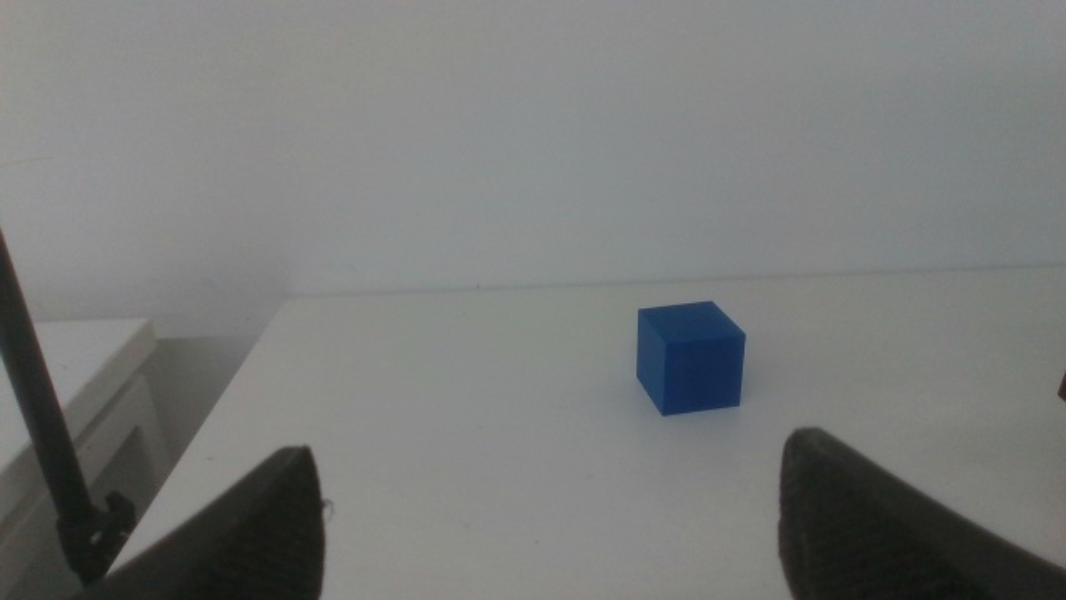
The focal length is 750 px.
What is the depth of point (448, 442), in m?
0.451
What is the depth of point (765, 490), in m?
0.400
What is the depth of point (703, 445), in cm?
43.7
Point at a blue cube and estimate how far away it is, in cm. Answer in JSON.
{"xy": [690, 357], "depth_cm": 44.8}
